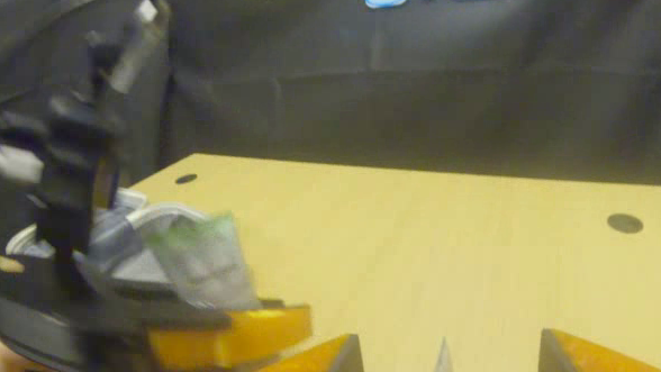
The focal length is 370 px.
Input: distance from camera to the surface at 470,62? Answer in a sentence.
Output: The camera depth at the surface at 470,62 is 65.9 centimetres.
Input: the suitcase at 148,221 or the surface at 177,30 nearer to camera
Answer in a sentence.
Output: Between the suitcase at 148,221 and the surface at 177,30, the lens is nearest to the suitcase at 148,221.
Input: How far from the camera would you say the surface at 653,84 is? Answer in a sentence.
Output: The estimated depth of the surface at 653,84 from the camera is 48.0 centimetres.
Input: Which of the two, the surface at 444,281 or the surface at 488,170, is further from the camera? Answer in a sentence.
Output: Of the surface at 444,281 and the surface at 488,170, the camera is farther from the surface at 488,170.
Input: Give the depth of the surface at 349,248 relative to the camera. Answer in a sentence.
Output: The surface at 349,248 has a depth from the camera of 46.7 centimetres.
Input: How far into the scene is the surface at 340,211, counting from the camera? Answer in a sentence.
Output: The surface at 340,211 appears at a camera distance of 56.5 centimetres.
